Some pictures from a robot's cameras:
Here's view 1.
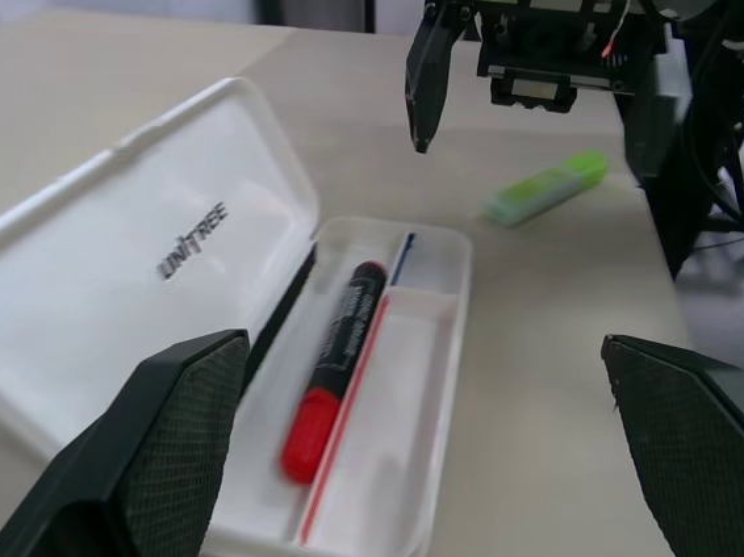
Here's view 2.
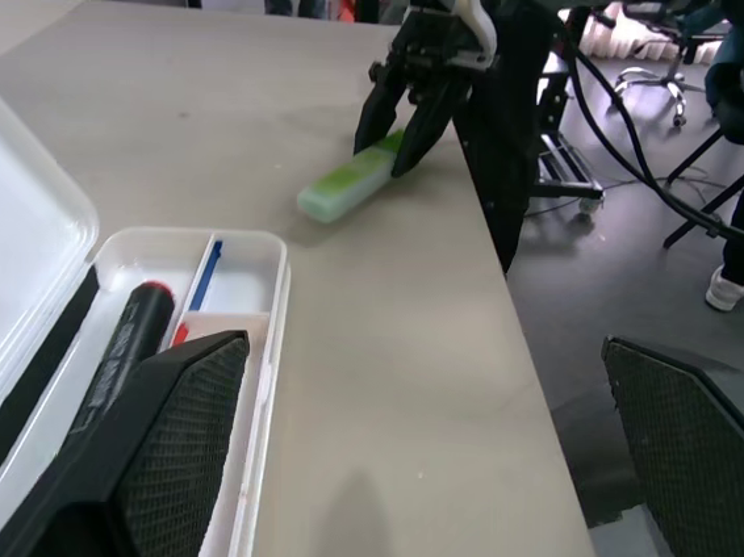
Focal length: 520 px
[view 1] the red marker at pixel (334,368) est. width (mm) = 18
